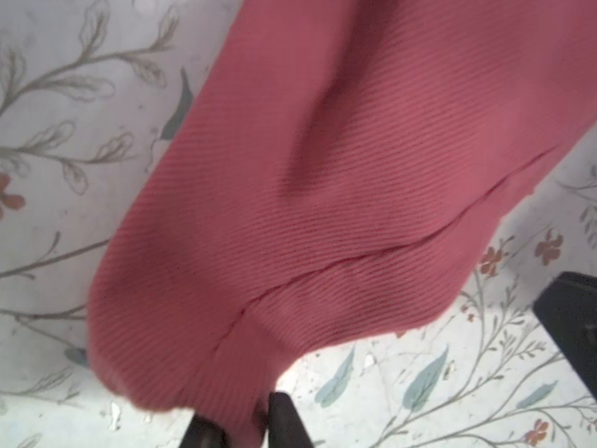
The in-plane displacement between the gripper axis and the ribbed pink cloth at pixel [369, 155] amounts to 3 centimeters to the right and 6 centimeters up.
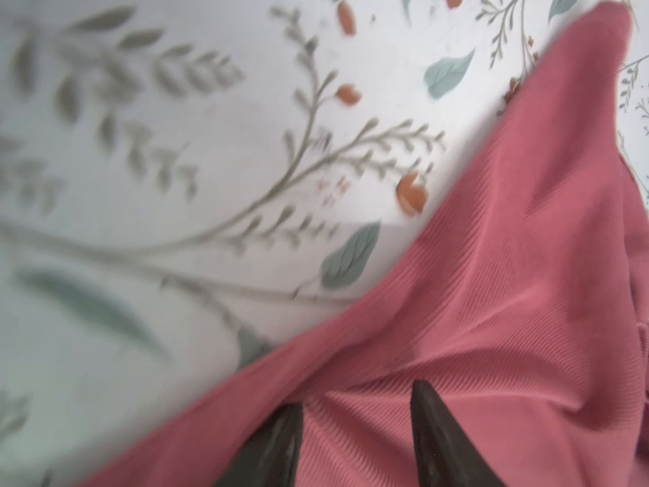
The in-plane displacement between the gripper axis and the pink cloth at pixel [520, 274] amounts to 8 centimeters to the right and 1 centimeter up.
